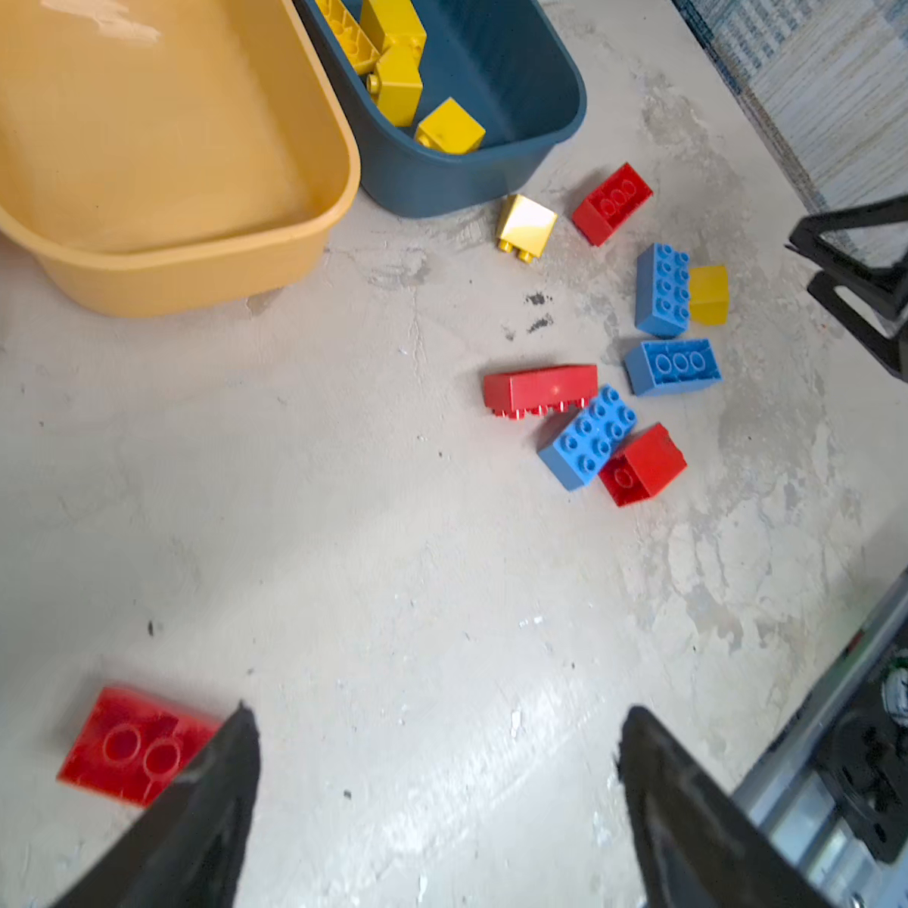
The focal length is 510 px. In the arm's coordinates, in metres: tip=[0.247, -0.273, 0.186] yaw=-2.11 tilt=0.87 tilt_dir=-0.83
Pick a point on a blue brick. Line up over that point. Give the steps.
Blue brick: at (586, 443)
Spot straight below the gripper: (322, 675)
Error right in the picture ≈ 0.149 m
Error up in the picture ≈ 0.121 m
Picture right, in the arm's axes = (cos(yaw), sin(yaw)) = (cos(-2.11), sin(-2.11)) = (-0.513, -0.858)
Picture up, in the arm's axes = (-sin(yaw), cos(yaw)) = (0.858, -0.513)
Move = error right · picture right + error up · picture up = 0.149 · (-0.513, -0.858) + 0.121 · (0.858, -0.513) = (0.027, -0.190) m
Target = tip + move = (0.247, -0.273) + (0.027, -0.190) = (0.274, -0.463) m
Distance to move = √(0.027² + (-0.190)²) = 0.192 m
Lined up before the move (within 0.02 m)? 0.192 ≥ 0.02, so no
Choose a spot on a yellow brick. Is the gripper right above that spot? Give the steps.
Yellow brick: at (707, 278)
Spot straight below the gripper: (322, 675)
Error right in the picture ≈ 0.269 m
Error up in the picture ≈ 0.257 m
Picture right, in the arm's axes = (cos(yaw), sin(yaw)) = (cos(-2.11), sin(-2.11)) = (-0.513, -0.858)
Picture up, in the arm's axes = (-sin(yaw), cos(yaw)) = (0.858, -0.513)
Move = error right · picture right + error up · picture up = 0.269 · (-0.513, -0.858) + 0.257 · (0.858, -0.513) = (0.083, -0.363) m
Target = tip + move = (0.247, -0.273) + (0.083, -0.363) = (0.330, -0.636) m
Distance to move = √(0.083² + (-0.363)²) = 0.372 m
Lined up (within 0.02 m)? 0.372 ≥ 0.02, so no
